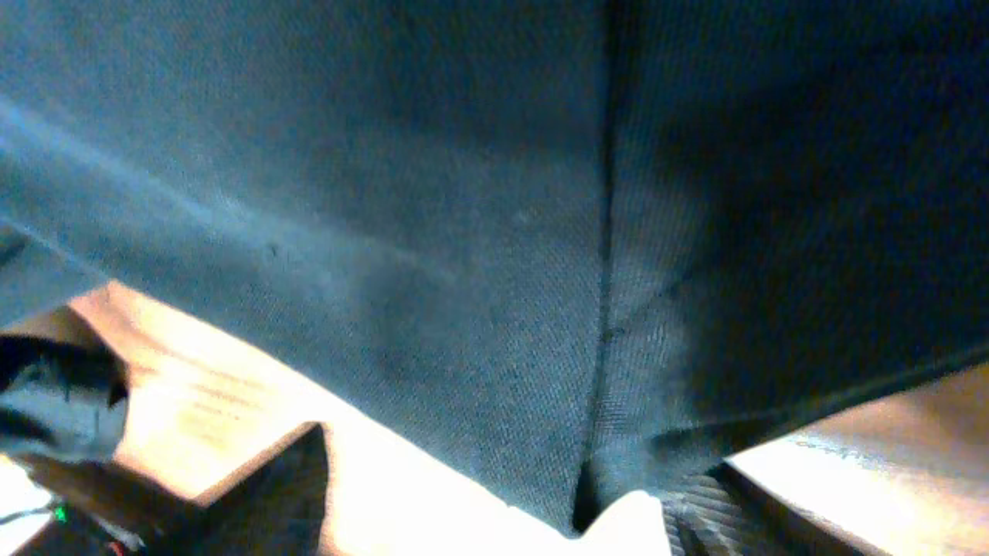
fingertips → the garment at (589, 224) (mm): 49
